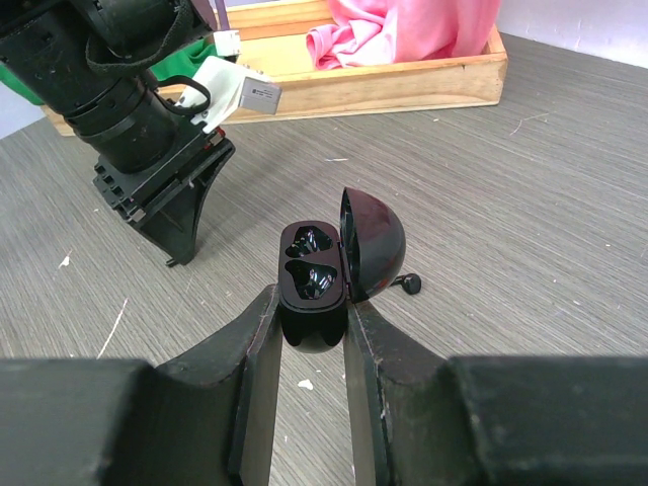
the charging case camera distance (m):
0.122
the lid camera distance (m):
0.113
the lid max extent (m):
0.032
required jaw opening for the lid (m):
0.018
